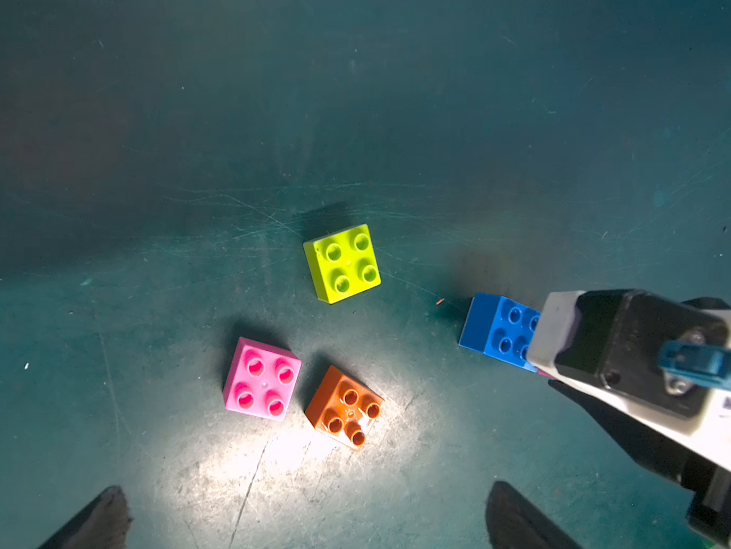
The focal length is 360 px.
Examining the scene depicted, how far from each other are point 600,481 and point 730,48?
332 millimetres

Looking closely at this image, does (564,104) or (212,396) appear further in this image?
(564,104)

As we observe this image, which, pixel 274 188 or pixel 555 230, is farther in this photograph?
pixel 555 230

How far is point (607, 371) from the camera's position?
0.12 meters

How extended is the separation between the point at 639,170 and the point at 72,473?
40.3 cm

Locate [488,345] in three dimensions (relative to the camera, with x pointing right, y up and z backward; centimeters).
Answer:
(6.8, -3.8, -21.8)

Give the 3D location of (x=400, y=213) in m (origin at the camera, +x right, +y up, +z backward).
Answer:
(0.019, 0.034, -0.216)

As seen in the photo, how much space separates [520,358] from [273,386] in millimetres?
142

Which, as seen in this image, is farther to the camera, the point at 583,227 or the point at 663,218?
the point at 663,218

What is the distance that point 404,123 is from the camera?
210 millimetres

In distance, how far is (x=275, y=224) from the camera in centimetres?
18.5

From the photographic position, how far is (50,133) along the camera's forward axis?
0.449 ft

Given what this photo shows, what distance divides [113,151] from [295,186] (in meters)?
0.09

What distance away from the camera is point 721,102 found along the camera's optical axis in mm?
328

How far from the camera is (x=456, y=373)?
248 millimetres

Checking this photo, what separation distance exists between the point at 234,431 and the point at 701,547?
468mm

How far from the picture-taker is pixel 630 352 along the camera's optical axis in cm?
12.5

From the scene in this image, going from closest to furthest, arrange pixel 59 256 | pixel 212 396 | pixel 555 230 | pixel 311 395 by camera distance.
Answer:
pixel 59 256
pixel 212 396
pixel 311 395
pixel 555 230

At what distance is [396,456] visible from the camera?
0.771 feet

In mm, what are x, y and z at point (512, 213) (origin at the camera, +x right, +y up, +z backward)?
(93, 37, -252)

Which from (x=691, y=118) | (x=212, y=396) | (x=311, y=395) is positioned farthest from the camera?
(x=691, y=118)

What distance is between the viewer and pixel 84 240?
0.481ft

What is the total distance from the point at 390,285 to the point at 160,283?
0.13m
